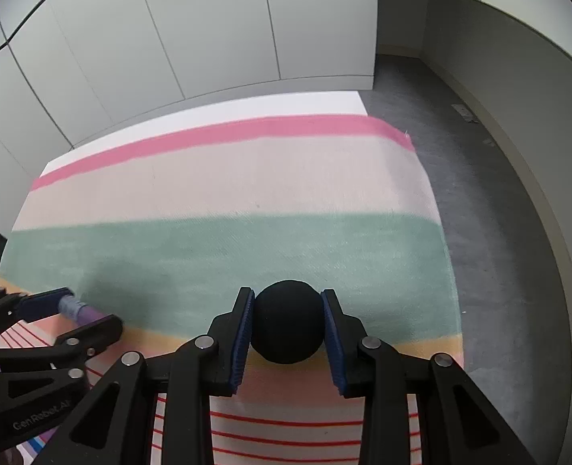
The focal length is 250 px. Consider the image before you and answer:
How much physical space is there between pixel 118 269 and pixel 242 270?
4.36 inches

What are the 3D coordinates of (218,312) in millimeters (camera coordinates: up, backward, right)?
(-49, -144, -42)

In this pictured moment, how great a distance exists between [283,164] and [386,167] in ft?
0.28

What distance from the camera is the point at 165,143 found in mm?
242

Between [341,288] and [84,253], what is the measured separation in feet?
0.77

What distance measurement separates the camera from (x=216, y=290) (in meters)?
0.15

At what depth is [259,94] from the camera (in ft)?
3.61

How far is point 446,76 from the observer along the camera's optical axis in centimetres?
109.2

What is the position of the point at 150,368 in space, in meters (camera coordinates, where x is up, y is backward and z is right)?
(-0.044, -0.062, -0.044)

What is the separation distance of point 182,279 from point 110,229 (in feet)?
0.34

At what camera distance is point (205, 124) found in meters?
0.25

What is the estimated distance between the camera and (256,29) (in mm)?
785

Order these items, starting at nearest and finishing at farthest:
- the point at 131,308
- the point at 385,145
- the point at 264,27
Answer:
1. the point at 131,308
2. the point at 385,145
3. the point at 264,27

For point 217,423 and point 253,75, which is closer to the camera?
point 217,423

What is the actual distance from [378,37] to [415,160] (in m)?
1.72

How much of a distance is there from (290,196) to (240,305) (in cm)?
10.2

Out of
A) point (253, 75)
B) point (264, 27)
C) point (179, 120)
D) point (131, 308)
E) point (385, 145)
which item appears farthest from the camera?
point (253, 75)

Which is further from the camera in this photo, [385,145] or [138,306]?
[385,145]

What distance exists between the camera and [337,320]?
0.292ft

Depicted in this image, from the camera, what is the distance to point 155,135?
0.26 metres

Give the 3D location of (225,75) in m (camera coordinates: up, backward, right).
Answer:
(0.746, -0.982, -0.287)

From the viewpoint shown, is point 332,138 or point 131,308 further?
point 332,138

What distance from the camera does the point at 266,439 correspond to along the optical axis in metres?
0.10
